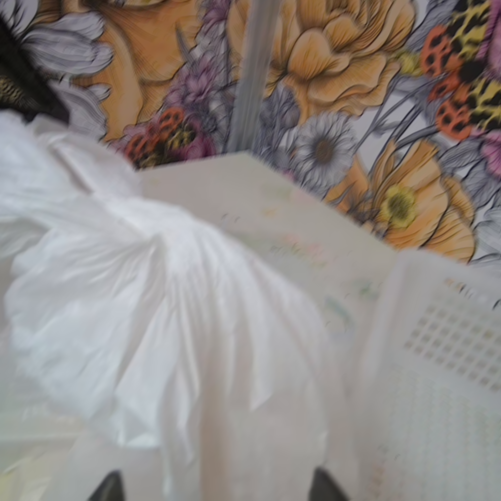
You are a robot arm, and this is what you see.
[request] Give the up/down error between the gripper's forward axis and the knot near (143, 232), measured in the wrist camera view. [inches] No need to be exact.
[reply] 2 up
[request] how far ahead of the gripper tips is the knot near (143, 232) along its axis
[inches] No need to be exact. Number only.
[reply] 3
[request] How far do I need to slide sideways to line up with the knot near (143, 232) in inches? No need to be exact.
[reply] 1 left
